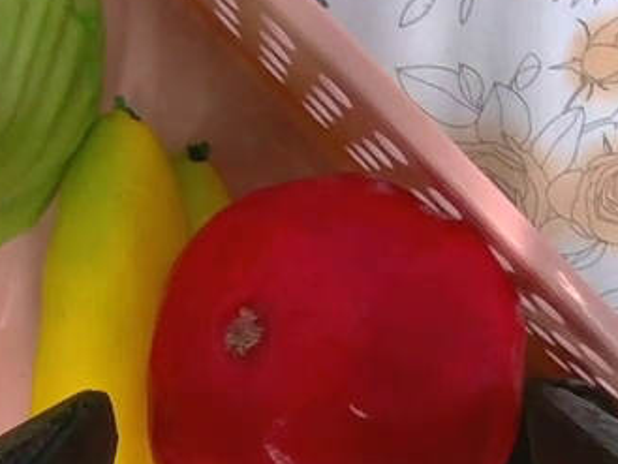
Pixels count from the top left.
Q: What's the as-the-crow-flies distance from the bananas located at (102, 284) to the red apple located at (333, 350) in inches? Use a full sentence.
A: The Euclidean distance from the bananas located at (102, 284) to the red apple located at (333, 350) measures 2.3 in.
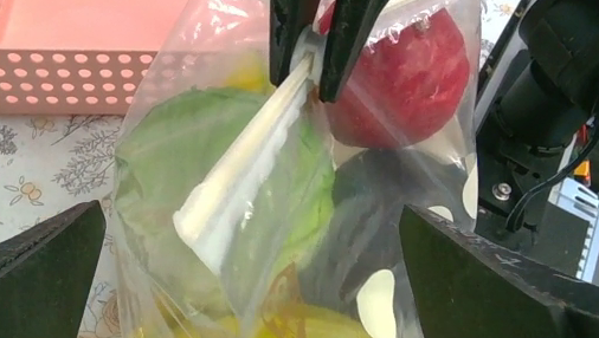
Q: What's the as-the-crow-flies distance from the pale green cabbage located at (179, 136) to the red apple located at (411, 82) in inches? Use a full sentence.
A: The Euclidean distance from the pale green cabbage located at (179, 136) to the red apple located at (411, 82) measures 3.4 in.
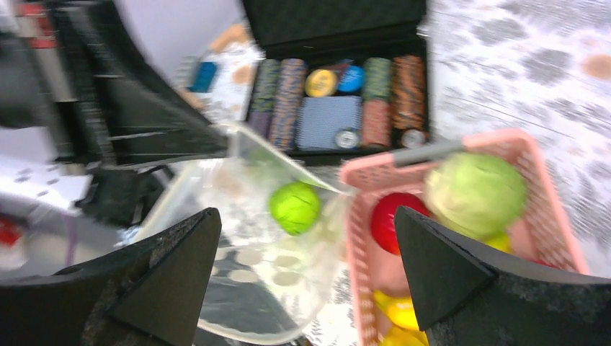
Q: What's the as-the-crow-flies distance from the bright green lime located at (295, 207) to the point at (223, 116) in inches? Use a full sentence.
A: The Euclidean distance from the bright green lime located at (295, 207) to the point at (223, 116) measures 12.1 in.
